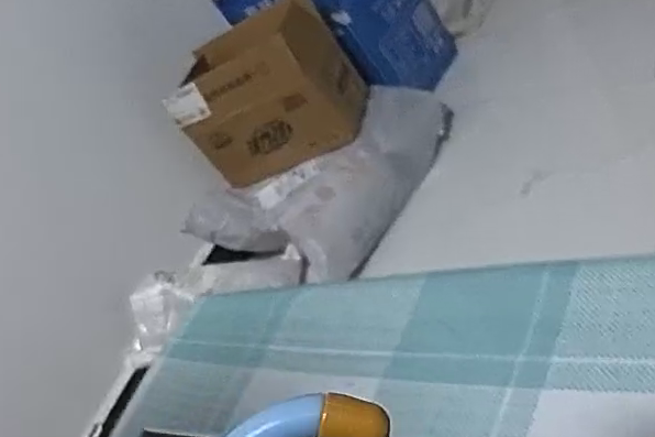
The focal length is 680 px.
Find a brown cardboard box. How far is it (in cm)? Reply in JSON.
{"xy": [273, 94], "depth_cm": 101.7}
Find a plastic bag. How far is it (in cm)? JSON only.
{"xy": [334, 204], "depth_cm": 101.5}
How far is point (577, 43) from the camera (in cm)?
114.6
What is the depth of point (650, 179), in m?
0.84
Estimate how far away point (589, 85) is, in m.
1.04
